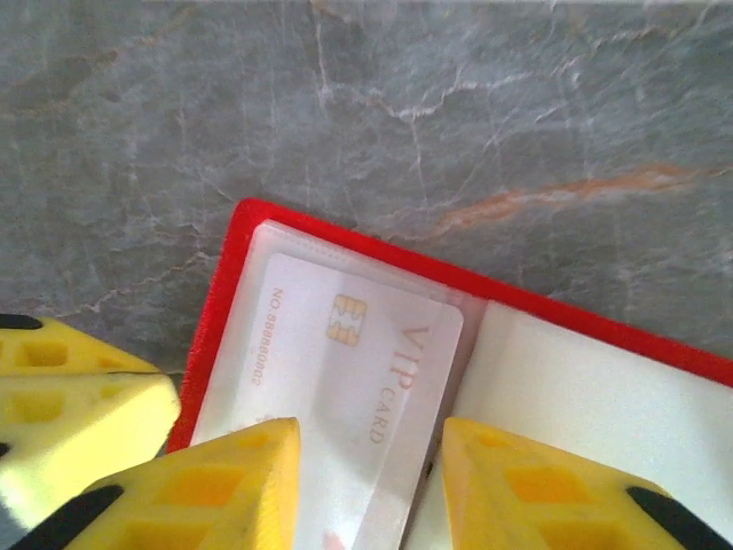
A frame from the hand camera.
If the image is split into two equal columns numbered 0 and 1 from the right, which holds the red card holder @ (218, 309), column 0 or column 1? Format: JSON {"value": "column 1"}
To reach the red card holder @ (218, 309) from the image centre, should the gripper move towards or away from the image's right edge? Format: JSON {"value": "away from"}
